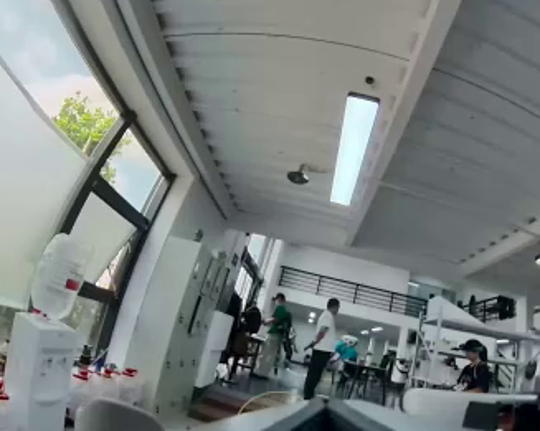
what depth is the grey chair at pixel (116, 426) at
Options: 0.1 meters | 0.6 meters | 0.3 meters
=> 0.6 meters
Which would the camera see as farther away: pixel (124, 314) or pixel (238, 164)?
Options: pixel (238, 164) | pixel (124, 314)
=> pixel (238, 164)
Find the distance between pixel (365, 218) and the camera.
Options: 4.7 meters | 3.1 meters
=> 3.1 meters
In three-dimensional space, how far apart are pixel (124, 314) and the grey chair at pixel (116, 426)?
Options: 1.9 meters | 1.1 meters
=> 1.9 meters
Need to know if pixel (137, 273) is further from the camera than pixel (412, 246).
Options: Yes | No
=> No
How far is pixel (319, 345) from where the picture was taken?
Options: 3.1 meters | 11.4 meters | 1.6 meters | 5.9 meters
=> 3.1 meters
